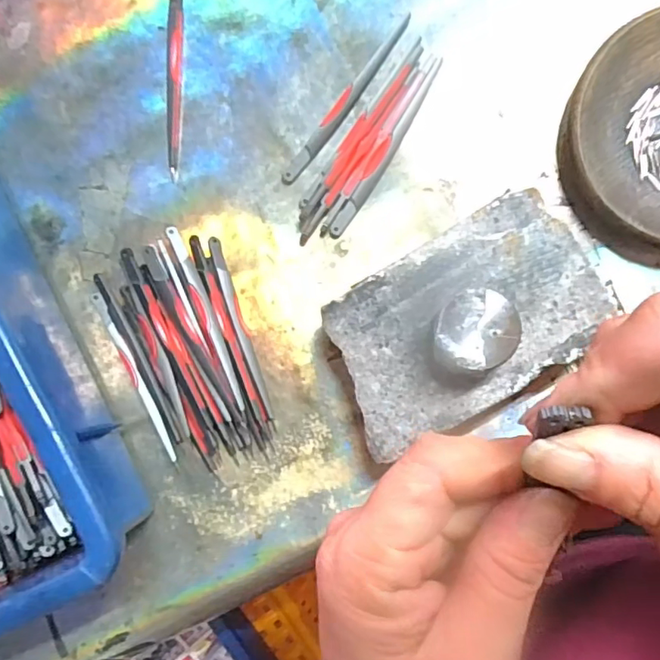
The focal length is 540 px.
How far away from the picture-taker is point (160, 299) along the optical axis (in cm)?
29.2

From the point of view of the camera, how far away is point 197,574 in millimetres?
299

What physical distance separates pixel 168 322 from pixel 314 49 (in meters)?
0.164

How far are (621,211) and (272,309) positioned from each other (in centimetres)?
18.2

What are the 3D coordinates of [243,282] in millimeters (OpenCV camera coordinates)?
(-47, -25, 300)

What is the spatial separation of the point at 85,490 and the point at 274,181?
7.07 inches

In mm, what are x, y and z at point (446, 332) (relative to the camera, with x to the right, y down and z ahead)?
(49, 1, 224)

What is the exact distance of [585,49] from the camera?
27.3 centimetres

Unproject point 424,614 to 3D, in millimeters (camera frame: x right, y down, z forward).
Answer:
(27, 82, 149)

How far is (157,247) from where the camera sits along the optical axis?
29.5 cm

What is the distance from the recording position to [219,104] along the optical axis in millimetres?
307

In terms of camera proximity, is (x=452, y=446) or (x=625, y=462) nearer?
(x=625, y=462)

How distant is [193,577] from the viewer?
29.9 cm

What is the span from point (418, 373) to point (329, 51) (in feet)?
0.588

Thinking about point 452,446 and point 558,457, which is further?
point 452,446

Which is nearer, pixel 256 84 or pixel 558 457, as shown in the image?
pixel 558 457

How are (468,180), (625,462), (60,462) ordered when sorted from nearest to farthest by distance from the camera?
1. (625,462)
2. (60,462)
3. (468,180)

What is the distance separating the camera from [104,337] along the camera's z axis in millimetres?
311

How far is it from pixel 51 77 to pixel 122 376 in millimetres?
172

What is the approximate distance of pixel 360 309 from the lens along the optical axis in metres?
0.252

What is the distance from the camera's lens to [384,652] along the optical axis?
0.468 ft

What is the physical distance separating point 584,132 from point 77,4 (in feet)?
0.927

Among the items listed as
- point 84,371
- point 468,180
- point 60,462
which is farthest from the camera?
point 84,371
